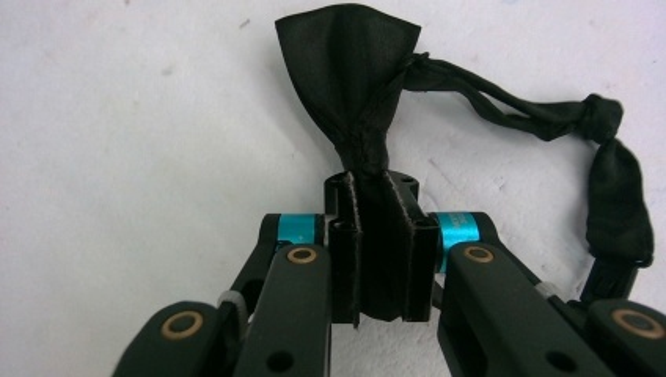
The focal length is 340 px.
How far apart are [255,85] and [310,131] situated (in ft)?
0.09

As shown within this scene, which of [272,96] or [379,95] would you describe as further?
[272,96]

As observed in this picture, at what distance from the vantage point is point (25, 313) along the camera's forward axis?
110 mm

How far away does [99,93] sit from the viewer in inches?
4.76

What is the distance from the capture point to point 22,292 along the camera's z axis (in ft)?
0.36

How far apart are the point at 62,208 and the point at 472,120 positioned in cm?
14.6

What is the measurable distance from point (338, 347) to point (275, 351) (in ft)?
0.23

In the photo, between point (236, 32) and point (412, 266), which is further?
point (236, 32)

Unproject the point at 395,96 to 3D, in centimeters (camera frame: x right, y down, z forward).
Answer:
(1.7, -2.5, 9.4)

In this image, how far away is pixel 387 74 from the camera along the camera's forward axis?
0.09m

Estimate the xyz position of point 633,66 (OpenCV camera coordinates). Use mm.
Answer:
(113, -45, 127)

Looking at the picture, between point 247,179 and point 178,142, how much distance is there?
2.8cm

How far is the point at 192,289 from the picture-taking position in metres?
0.11

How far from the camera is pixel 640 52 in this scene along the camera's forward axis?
0.13 m

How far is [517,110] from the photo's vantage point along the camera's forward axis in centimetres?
11.7

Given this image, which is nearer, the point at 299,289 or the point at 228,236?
the point at 299,289

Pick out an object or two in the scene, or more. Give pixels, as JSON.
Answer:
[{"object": "black bow tie", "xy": [351, 71]}]

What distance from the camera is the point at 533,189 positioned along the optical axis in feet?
0.40
